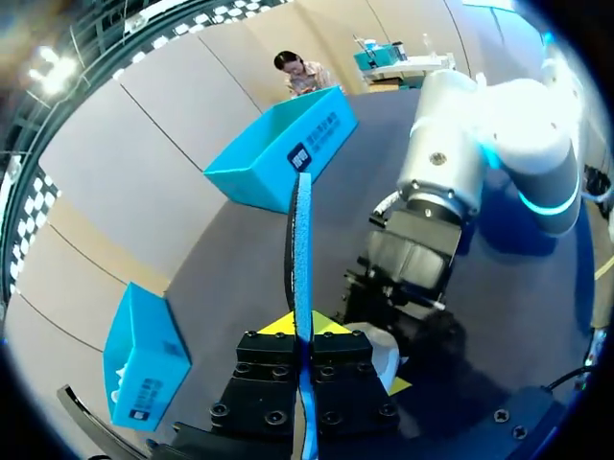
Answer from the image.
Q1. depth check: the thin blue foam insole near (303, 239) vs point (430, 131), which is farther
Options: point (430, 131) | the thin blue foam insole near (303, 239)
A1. point (430, 131)

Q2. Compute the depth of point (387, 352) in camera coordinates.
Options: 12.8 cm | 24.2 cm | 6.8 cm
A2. 12.8 cm

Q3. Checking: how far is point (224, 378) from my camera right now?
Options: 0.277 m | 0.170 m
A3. 0.277 m

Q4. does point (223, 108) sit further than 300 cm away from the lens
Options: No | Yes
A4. No

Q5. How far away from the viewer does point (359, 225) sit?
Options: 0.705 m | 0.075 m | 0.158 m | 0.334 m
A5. 0.334 m

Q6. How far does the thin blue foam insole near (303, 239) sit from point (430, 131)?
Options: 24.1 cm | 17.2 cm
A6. 17.2 cm

